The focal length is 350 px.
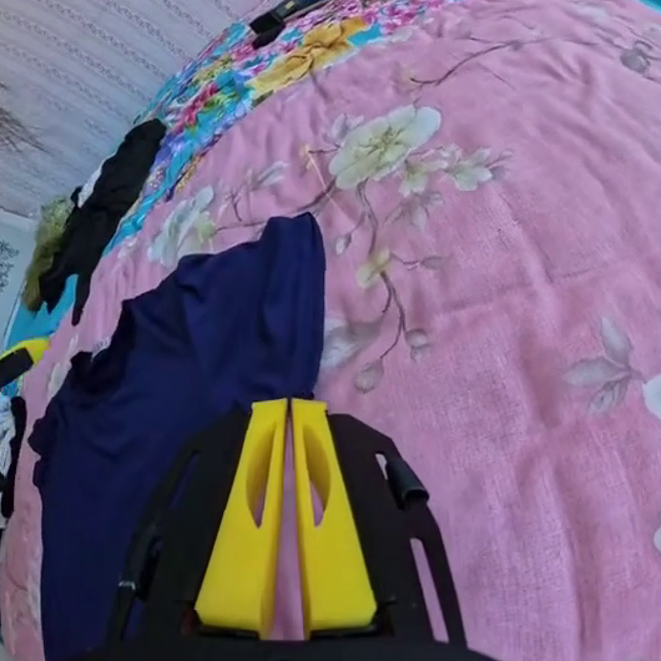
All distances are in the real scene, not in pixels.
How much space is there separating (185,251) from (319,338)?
240mm

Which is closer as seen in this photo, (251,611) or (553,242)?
(251,611)

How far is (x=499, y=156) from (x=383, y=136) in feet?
0.348

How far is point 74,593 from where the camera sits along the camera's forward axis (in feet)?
0.903

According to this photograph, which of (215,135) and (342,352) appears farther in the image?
(215,135)

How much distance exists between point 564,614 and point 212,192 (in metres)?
0.487

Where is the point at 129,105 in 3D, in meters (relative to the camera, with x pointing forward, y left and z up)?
(1.293, 0.865, 1.091)

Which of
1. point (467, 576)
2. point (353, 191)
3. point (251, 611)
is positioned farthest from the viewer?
point (353, 191)

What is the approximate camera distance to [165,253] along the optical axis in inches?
16.78

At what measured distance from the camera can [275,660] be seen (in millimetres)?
36

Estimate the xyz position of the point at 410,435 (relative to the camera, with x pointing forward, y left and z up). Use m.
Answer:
(0.174, -0.043, -0.053)

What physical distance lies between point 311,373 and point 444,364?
0.086 meters

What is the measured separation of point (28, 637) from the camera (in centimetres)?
31.7

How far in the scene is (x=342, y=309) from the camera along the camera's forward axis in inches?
9.32

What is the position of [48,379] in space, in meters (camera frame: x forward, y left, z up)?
(0.590, 0.604, -0.079)

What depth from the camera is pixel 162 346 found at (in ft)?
1.125

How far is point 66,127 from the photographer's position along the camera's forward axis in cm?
125.3

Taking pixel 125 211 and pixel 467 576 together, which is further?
pixel 125 211

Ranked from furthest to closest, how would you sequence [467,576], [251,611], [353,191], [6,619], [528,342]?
[6,619]
[353,191]
[528,342]
[467,576]
[251,611]

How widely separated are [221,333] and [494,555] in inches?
9.96

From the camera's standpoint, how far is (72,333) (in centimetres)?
58.4

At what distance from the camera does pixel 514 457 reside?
145mm

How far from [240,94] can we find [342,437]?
671mm
